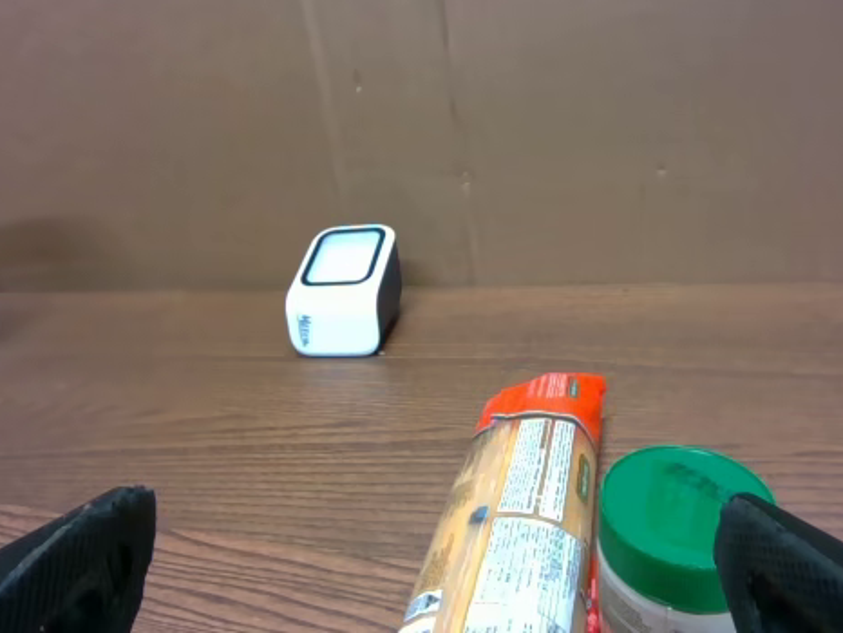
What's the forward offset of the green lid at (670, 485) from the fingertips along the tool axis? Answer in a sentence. Projected onto the approach axis, the distance from the fingertips to the green lid at (670, 485) comes to 114 millimetres.
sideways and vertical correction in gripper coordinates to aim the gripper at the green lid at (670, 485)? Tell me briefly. Move the gripper 93 millimetres right and 94 millimetres down.
